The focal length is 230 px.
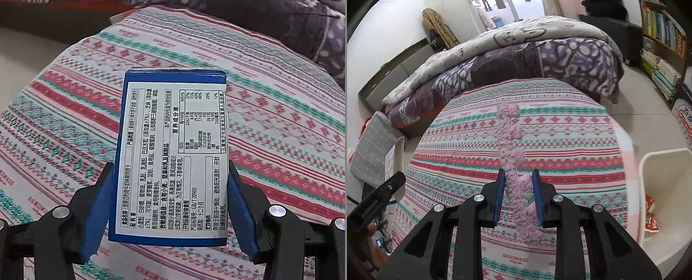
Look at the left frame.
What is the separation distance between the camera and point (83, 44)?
0.36 meters

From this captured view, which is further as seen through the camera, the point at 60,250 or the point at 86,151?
the point at 86,151

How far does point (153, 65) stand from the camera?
342 mm

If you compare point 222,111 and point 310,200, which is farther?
point 310,200

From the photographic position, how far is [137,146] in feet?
0.37

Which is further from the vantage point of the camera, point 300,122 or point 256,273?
point 300,122

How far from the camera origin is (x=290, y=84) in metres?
0.34

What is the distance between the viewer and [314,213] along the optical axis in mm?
239

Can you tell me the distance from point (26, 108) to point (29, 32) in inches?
30.39

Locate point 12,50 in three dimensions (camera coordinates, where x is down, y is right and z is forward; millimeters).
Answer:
(-356, -682, 748)

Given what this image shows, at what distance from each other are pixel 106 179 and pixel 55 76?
28.9 centimetres

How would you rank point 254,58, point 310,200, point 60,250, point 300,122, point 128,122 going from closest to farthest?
point 60,250 → point 128,122 → point 310,200 → point 300,122 → point 254,58

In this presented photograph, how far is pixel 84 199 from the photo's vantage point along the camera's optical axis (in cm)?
8.4

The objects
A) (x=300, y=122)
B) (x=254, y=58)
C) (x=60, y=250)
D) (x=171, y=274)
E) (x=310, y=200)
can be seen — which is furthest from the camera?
(x=254, y=58)

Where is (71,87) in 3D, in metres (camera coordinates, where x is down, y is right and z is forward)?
(-0.074, -0.149, 0.311)

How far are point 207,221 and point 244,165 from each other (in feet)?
0.58

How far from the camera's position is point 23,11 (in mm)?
693

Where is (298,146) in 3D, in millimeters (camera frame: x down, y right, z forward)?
(13, 173, 287)

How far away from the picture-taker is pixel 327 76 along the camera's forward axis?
38.0 centimetres

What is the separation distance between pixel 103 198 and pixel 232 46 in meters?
0.37

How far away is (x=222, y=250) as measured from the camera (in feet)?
0.71

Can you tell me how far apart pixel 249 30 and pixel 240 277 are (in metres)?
0.44

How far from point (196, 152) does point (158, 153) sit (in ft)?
0.06
